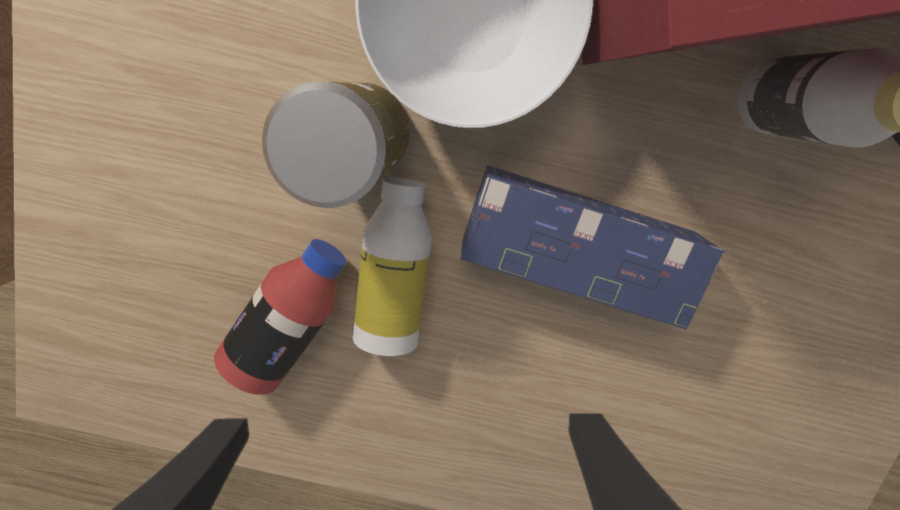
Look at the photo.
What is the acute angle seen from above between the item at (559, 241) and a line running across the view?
17°

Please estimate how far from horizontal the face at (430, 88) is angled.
54°

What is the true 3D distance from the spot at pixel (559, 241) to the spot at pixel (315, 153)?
169 mm

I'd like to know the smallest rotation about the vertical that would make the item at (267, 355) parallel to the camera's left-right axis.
54°

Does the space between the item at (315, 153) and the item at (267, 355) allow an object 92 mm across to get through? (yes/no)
no

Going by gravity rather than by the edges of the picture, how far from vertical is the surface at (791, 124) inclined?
0°

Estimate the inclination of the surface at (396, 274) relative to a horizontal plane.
11°

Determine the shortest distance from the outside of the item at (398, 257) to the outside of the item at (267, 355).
10 mm

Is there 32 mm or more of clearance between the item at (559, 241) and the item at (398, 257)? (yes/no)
no

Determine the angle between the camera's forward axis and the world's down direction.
17°

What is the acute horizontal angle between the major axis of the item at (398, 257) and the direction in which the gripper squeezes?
81°

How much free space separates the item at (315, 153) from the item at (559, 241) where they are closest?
59 mm

